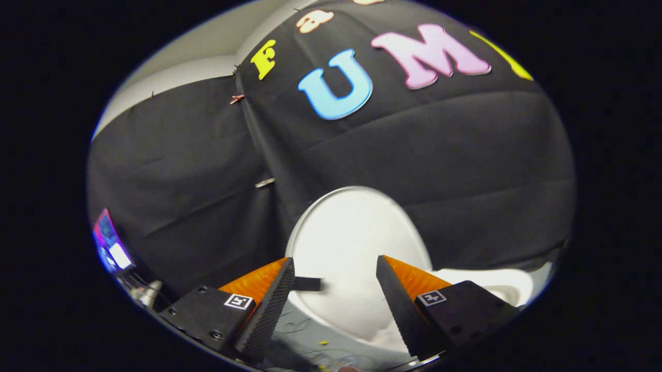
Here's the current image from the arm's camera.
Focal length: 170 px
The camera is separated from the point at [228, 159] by 82.8 cm.
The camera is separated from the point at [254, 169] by 94.5 cm.
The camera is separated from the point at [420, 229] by 63.9 cm.
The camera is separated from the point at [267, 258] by 96.1 cm.
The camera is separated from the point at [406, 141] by 52.0 cm.
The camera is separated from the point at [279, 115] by 84.2 cm.
